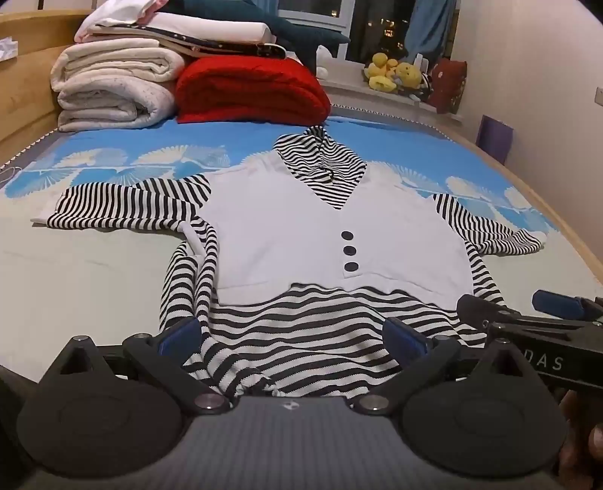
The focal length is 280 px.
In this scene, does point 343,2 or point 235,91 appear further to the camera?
point 343,2

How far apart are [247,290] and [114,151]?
2.183 ft

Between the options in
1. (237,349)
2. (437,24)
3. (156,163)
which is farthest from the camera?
(437,24)

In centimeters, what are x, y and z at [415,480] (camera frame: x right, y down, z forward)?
(2.1, 4.1, 3.6)

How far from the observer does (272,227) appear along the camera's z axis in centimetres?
50.1

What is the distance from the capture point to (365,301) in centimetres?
39.3

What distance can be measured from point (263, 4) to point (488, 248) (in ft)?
6.71

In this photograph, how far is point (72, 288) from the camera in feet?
1.11

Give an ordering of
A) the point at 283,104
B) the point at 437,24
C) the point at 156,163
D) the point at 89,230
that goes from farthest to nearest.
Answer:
the point at 437,24 → the point at 283,104 → the point at 156,163 → the point at 89,230

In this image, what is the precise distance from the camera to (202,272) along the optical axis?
343mm

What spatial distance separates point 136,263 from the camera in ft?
1.30

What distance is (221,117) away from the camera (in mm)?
928

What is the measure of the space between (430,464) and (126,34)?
1330 millimetres

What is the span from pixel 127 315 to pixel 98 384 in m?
0.32

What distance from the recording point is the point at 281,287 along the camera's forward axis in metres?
0.40

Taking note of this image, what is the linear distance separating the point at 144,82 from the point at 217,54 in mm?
292

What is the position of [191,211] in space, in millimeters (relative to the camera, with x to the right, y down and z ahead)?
(-186, -70, 493)

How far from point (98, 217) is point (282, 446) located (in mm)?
565

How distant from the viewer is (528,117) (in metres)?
1.11

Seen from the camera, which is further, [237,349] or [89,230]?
[89,230]

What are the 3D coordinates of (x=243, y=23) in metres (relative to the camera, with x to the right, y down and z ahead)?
(-0.195, -0.847, 0.823)

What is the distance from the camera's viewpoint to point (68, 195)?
0.50 meters
